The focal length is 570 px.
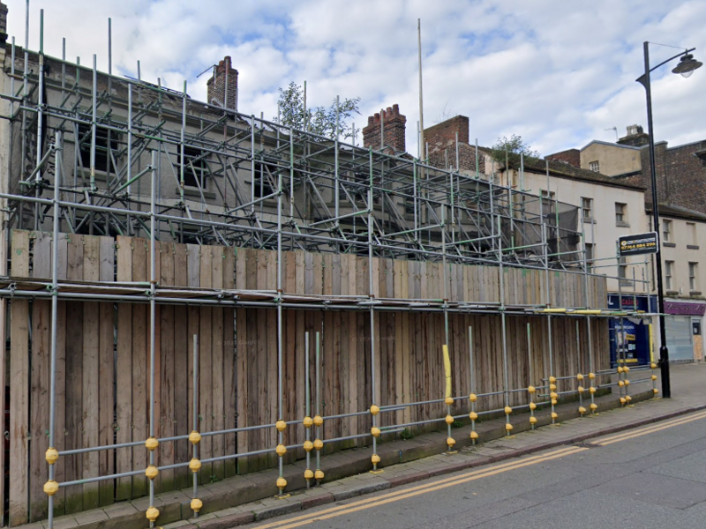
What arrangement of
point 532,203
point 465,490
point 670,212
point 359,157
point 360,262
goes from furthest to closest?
point 670,212 > point 532,203 > point 359,157 > point 360,262 > point 465,490

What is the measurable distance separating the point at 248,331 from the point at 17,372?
2.84 m

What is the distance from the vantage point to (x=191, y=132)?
44.6 ft

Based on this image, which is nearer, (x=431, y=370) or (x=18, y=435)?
(x=18, y=435)

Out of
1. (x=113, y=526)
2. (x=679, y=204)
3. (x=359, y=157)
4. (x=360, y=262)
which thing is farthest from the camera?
(x=679, y=204)

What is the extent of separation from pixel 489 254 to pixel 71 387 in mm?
13114

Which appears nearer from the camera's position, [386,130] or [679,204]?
[386,130]

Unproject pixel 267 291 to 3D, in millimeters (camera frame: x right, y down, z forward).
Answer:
(-1162, 375, 7887)

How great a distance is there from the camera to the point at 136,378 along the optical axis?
7.18 m

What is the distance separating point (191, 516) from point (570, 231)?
15.3 metres

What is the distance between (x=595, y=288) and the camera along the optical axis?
47.8 feet

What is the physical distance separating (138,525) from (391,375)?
4747mm

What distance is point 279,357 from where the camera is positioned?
7617mm

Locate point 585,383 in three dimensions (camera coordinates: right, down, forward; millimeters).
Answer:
(5845, 3005, 13996)

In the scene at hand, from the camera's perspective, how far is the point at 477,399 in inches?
453

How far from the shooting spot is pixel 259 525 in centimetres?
659

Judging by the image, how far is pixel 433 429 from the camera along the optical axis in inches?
414

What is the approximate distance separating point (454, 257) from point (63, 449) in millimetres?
8308

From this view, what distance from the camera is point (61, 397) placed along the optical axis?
21.8ft

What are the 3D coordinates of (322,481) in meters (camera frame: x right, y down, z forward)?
(-0.42, 3.06, 7.95)

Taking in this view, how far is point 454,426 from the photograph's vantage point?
35.4 ft

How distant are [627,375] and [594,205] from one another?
1120cm

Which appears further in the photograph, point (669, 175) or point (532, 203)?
point (669, 175)
